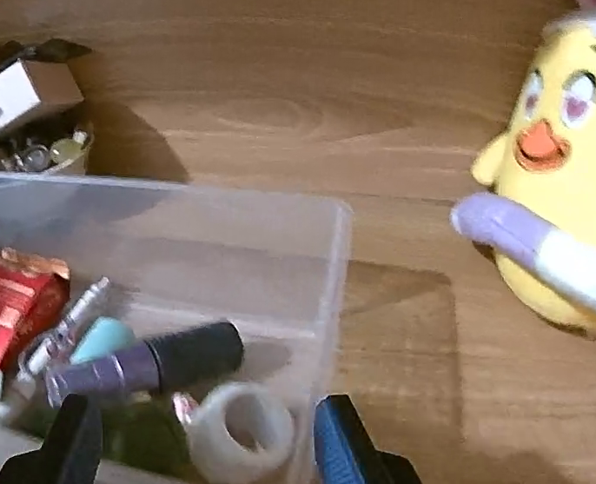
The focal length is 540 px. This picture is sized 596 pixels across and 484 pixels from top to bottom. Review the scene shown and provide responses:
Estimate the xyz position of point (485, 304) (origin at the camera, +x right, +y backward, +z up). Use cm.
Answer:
(11.4, -31.0, -3.6)

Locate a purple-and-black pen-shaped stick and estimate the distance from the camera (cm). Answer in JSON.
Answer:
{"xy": [153, 366], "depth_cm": 21.5}

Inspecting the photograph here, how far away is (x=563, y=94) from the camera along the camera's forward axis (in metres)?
0.247

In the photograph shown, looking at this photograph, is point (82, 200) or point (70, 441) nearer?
point (70, 441)

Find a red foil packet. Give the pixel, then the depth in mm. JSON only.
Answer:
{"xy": [1, 314], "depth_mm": 245}

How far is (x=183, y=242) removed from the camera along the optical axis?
0.905ft

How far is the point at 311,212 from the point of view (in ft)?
0.838

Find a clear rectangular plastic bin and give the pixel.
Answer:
(327, 257)

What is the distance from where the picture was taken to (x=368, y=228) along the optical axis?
1.228 feet

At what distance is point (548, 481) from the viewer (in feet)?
0.688

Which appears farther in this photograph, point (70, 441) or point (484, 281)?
point (484, 281)

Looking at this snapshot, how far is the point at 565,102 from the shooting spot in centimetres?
24.5

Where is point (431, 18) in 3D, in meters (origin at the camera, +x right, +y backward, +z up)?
(0.094, -0.331, 0.148)

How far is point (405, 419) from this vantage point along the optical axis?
24.0 cm

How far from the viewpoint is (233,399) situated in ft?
0.675

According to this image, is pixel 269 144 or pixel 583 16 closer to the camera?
pixel 583 16

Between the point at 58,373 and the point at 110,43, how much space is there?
0.257m

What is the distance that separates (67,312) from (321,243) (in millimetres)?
145

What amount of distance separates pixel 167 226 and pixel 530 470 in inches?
8.53

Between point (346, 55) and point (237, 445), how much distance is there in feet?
0.872
